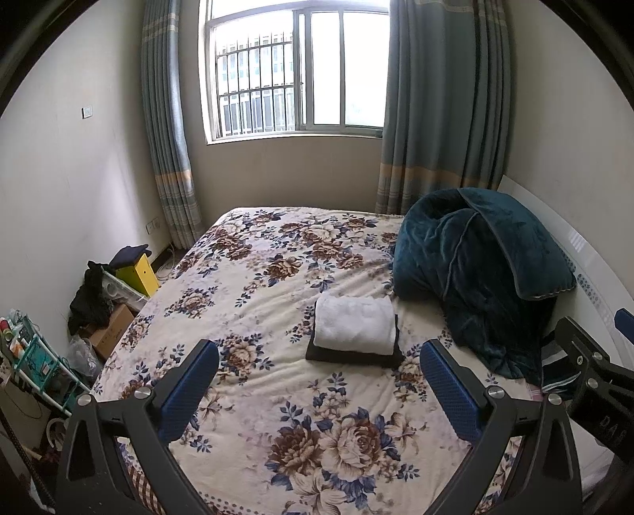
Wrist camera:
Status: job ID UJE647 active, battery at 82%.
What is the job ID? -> UJE647
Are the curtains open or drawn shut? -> Open
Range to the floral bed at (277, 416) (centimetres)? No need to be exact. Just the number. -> 56
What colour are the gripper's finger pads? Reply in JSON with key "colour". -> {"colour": "blue"}
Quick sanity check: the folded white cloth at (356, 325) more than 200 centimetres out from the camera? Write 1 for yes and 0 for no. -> 0
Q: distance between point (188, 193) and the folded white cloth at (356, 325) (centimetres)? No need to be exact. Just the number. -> 159
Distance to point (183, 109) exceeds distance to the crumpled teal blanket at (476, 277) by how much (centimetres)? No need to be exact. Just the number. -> 55
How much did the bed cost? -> Can't tell from the photo
